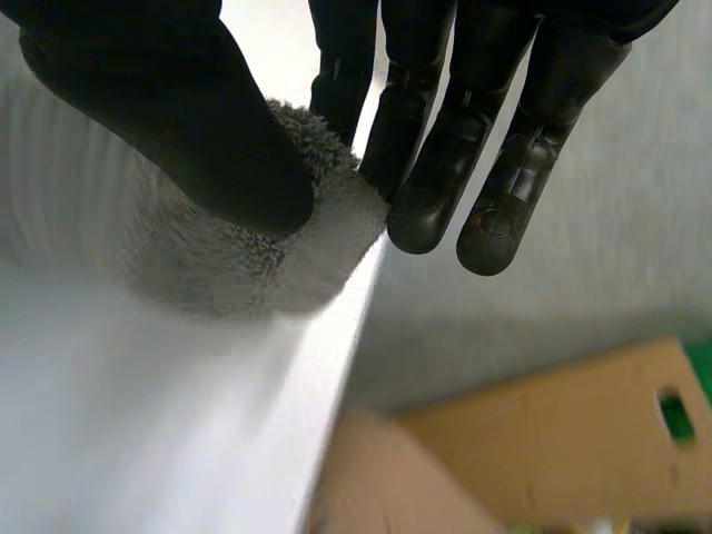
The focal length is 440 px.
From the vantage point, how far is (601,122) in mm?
572

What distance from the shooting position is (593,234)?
2.187 feet

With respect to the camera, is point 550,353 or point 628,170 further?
point 550,353

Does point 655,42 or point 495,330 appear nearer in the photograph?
point 655,42

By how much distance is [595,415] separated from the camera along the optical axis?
0.707 metres

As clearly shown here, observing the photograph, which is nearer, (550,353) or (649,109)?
(649,109)

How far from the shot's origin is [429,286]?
0.805 m

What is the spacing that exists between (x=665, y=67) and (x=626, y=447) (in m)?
0.536

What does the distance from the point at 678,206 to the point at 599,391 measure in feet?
1.033

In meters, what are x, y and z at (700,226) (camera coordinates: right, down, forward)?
(0.499, -0.053, 0.622)

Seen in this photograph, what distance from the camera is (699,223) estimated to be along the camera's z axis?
2.032 feet

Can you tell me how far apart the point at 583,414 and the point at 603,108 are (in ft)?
1.578

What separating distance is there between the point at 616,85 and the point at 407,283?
43.9 cm

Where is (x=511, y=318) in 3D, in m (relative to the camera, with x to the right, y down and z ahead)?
(0.293, 0.102, 0.806)

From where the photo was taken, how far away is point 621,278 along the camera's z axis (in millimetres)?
699

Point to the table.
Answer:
(168, 423)

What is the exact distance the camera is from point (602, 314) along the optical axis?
75.0 centimetres

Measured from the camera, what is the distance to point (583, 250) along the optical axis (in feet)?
2.257
